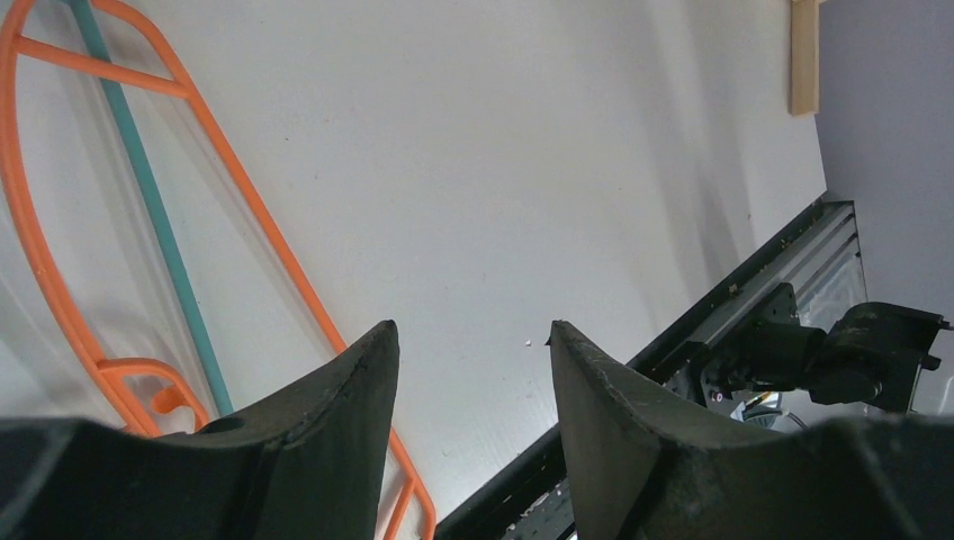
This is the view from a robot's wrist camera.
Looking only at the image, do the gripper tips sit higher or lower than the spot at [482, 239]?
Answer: lower
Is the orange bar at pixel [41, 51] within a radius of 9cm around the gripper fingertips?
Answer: no
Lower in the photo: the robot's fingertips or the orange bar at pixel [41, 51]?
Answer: the robot's fingertips
